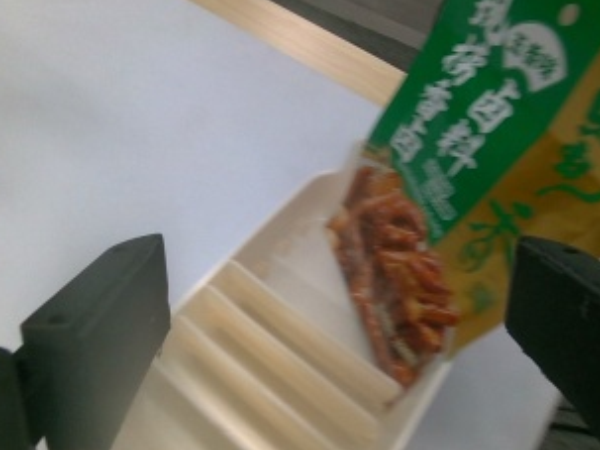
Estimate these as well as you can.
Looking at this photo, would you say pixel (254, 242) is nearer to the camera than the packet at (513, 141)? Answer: No
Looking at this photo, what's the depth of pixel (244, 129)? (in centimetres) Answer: The camera is 41.5 cm from pixel (244, 129).
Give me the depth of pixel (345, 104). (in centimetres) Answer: Roughly 44.1 cm from the viewpoint.
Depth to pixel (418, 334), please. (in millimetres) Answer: Looks like 268 mm.
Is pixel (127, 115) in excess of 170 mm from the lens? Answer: Yes
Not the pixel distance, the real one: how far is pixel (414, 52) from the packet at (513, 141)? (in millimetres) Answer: Roughly 1526 mm in a straight line.
